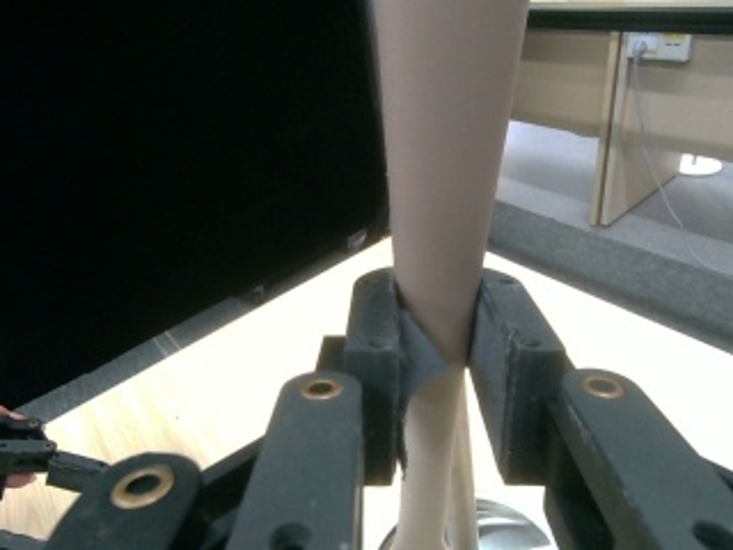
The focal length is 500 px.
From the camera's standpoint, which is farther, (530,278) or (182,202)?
(182,202)

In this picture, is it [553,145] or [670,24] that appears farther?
[553,145]

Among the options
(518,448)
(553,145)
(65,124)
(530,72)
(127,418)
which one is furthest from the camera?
(553,145)

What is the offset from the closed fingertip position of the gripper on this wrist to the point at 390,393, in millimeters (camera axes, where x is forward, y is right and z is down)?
(-37, -10, 11)

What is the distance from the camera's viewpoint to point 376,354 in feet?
0.241

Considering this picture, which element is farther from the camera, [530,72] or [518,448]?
[530,72]

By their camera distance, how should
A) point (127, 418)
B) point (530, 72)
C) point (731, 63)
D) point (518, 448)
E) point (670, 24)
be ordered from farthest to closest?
1. point (530, 72)
2. point (731, 63)
3. point (670, 24)
4. point (127, 418)
5. point (518, 448)

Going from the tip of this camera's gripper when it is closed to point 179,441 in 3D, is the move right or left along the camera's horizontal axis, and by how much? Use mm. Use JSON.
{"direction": "left", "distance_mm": 182}

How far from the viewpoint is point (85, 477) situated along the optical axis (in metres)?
0.324

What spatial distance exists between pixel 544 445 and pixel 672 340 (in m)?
0.474

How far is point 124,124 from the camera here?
2.221ft

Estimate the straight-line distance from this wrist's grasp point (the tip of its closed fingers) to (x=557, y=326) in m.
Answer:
0.433

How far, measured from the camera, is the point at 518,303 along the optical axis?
0.086 meters

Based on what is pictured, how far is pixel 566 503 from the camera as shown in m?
0.067

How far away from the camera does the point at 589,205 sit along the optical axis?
7.032 feet

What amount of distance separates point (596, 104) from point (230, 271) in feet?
5.175

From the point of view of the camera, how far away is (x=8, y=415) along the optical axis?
331mm

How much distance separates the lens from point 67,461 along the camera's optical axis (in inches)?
12.71

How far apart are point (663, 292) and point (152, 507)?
2.106 m

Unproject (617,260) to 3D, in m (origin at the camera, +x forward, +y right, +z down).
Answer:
(1.921, 0.993, -0.059)

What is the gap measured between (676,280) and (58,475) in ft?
6.460

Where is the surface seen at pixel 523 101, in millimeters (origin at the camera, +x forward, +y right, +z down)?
(2048, 658, -723)

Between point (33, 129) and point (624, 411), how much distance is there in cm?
74.5

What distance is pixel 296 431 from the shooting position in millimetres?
61

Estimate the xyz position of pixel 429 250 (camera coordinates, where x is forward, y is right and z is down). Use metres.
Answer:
(0.084, 0.011, -0.004)

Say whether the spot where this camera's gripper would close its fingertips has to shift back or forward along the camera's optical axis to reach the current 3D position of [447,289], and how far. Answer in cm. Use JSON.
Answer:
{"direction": "back", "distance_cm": 2.3}

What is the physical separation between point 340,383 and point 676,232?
2255mm
